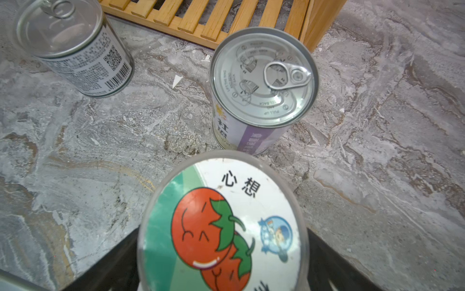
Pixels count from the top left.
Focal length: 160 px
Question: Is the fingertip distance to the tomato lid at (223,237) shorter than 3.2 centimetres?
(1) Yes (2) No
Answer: (1)

